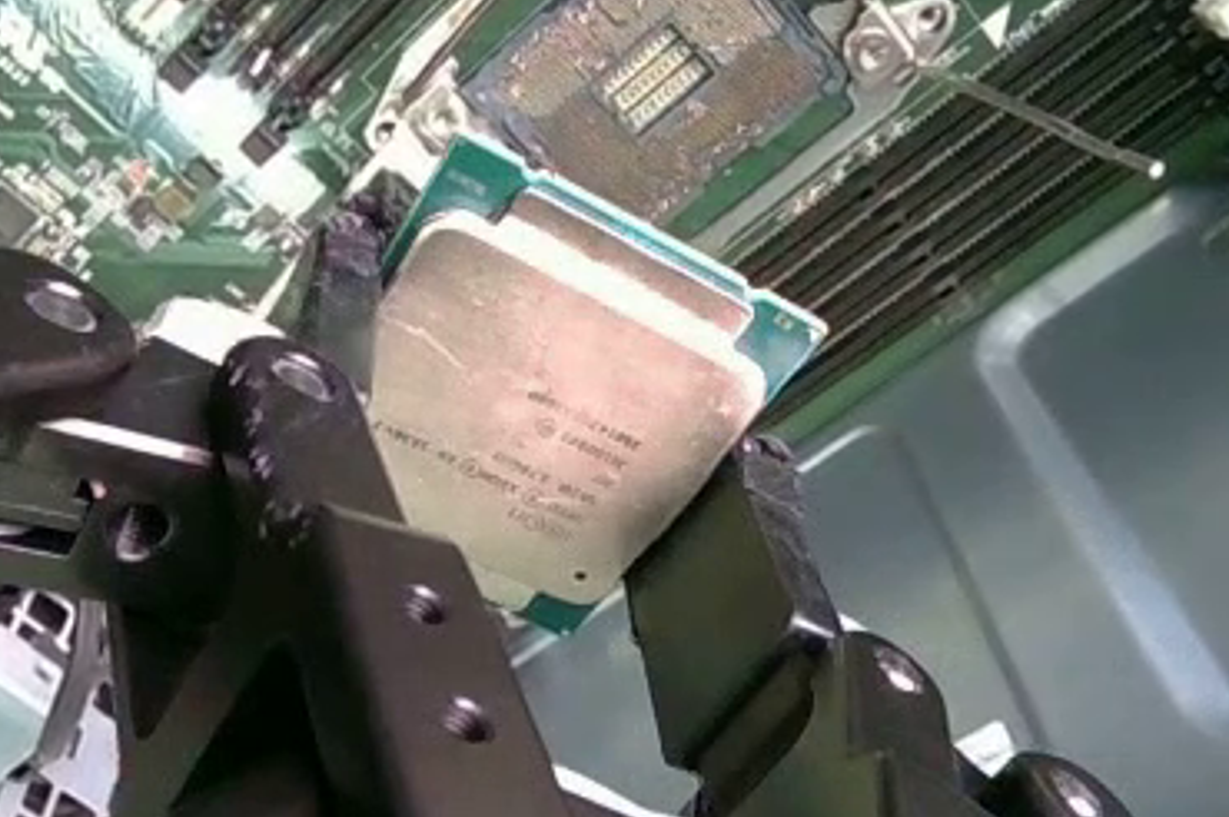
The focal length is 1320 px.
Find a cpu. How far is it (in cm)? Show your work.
Location: (566, 393)
Endpoints: (381, 306), (700, 483)
Span in pixels = sqrt((700 - 381)**2 + (483 - 306)**2) = 365 px
True span ~ 4.2 cm
Depth = focal length * true span / span in pixels = 1320 * 4.2 / 365 = 15.2 cm
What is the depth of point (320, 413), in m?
0.112
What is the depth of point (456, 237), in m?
0.142
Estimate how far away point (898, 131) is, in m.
0.267
